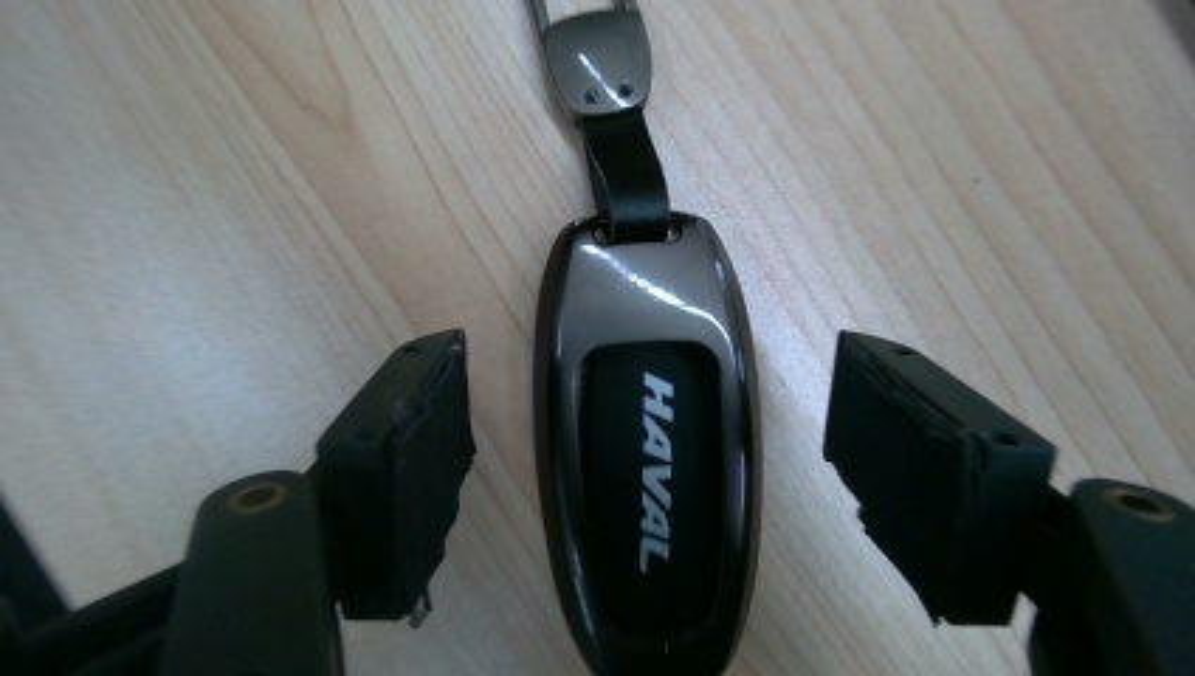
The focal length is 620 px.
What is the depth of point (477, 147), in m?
0.127
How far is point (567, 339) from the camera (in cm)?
10.8
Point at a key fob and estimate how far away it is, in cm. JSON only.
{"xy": [649, 457], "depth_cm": 10.9}
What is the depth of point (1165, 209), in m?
0.129
